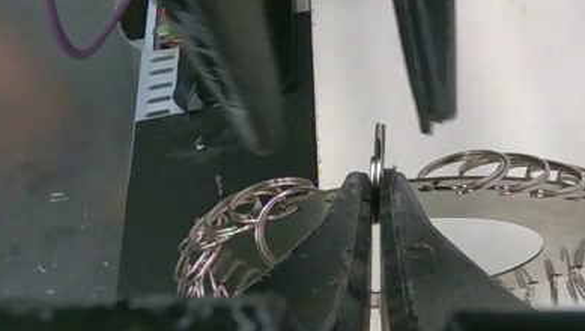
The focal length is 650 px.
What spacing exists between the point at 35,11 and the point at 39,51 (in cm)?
4.3

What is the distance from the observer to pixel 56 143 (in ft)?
1.567

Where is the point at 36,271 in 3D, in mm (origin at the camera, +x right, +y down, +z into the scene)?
(-158, 65, 440)

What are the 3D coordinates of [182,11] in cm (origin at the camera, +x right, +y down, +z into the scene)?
(-1.8, -2.6, 11.0)

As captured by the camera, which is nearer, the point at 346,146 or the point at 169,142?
the point at 346,146

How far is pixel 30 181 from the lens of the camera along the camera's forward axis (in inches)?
18.56

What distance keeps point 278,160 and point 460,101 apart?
12.1 cm

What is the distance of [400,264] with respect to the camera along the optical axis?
92 mm

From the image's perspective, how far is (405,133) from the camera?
40.0 cm

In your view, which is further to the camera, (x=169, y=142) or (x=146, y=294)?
(x=169, y=142)

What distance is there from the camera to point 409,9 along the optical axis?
4.38 inches

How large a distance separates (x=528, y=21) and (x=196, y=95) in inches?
9.01

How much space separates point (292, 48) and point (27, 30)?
22.4 cm

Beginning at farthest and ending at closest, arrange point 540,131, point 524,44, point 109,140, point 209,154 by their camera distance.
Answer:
point 109,140
point 209,154
point 524,44
point 540,131

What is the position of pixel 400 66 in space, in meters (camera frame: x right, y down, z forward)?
(0.072, -0.065, 0.420)

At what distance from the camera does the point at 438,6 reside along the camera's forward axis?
0.361 ft

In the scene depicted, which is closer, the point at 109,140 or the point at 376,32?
the point at 376,32

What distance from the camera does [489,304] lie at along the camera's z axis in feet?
0.244

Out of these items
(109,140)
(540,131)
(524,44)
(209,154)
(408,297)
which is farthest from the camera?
(109,140)

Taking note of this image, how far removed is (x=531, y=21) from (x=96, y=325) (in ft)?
1.369

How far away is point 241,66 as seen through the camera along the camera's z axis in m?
0.120

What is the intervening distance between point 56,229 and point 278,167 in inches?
5.99

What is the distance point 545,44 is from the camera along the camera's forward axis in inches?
15.57
